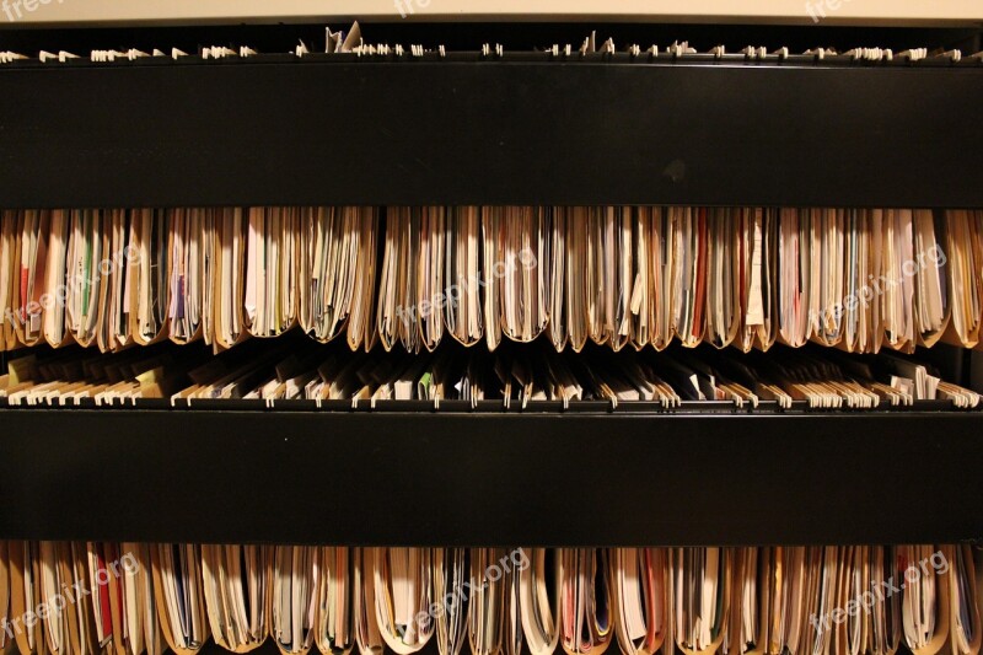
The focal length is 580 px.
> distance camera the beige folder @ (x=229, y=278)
About 496 millimeters.
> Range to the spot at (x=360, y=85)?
Its depth is about 446 millimeters.
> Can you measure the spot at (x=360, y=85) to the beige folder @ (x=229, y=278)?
About 196 millimeters, straight-line.
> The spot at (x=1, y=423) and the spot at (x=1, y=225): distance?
It's about 168 millimeters.
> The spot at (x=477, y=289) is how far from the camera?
Estimated at 485 millimeters.
